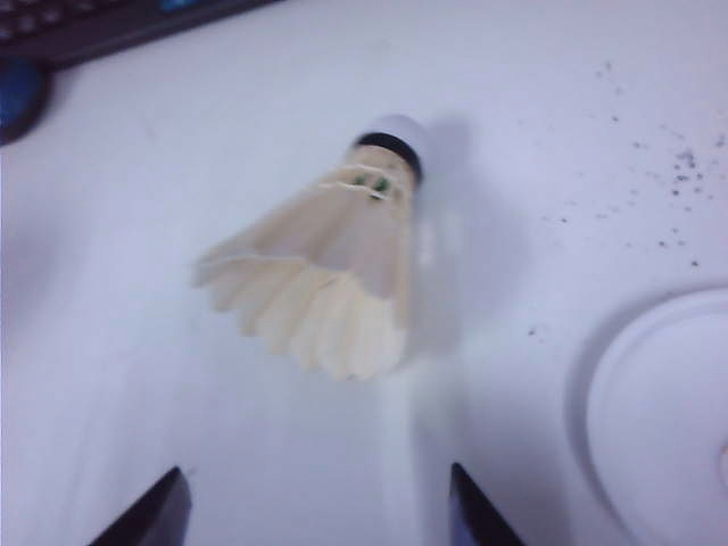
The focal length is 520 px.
**Question:** Shift the hand to face the dark mouse: how much over and up or down? Give it in cm.
**Answer:** Left 19 cm, then up 2 cm

**Question:** What's the approach-axis offset to the dark mouse from the fingertips? Give it in cm.
**Answer:** 23 cm

**Question:** How do I reposition the tool tip sideways and up or down so it's aimed at the black keyboard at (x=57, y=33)? Give it in cm.
**Answer:** Left 18 cm, then up 4 cm

